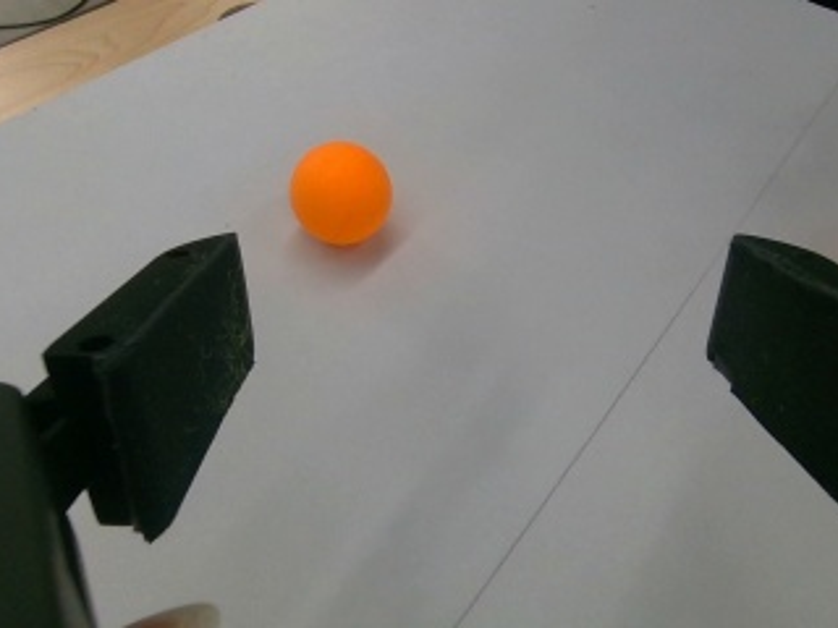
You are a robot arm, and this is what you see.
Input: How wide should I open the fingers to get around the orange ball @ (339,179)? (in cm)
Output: 3.7 cm
